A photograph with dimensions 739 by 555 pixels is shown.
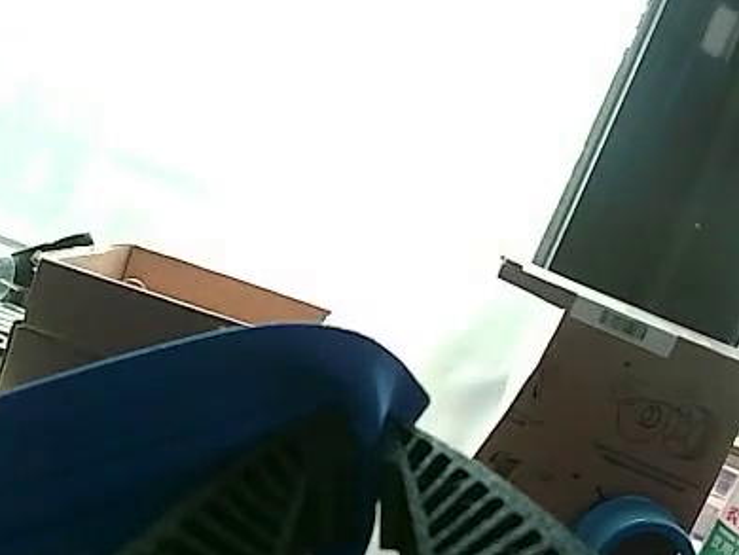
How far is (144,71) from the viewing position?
869mm

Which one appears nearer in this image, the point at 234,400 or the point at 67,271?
the point at 234,400

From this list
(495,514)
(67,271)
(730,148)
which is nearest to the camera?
(495,514)

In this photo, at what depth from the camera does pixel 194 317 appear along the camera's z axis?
0.532 meters

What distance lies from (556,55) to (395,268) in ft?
0.888

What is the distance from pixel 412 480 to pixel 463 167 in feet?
2.604

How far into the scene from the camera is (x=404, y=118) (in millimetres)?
885

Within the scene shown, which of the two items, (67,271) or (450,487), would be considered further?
(67,271)

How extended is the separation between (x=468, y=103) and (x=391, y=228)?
15.1 centimetres

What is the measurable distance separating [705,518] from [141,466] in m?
0.663

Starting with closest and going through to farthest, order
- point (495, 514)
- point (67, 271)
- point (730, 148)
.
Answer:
point (495, 514) → point (67, 271) → point (730, 148)

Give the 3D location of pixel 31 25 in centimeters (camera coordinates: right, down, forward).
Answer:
(-32.8, -24.5, 85.5)

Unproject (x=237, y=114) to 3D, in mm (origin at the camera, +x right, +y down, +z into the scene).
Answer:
(-133, -165, 880)

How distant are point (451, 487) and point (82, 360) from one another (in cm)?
45.0

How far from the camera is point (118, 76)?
2.847 ft

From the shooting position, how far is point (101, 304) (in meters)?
0.523

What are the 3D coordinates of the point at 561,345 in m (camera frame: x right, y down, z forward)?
(0.141, 0.050, 0.626)

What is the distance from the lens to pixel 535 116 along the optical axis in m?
0.884

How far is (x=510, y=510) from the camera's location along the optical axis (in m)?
0.107

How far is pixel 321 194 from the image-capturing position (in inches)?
35.18

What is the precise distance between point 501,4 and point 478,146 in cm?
14.1

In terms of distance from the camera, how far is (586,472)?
0.637 metres

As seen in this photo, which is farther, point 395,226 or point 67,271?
point 395,226
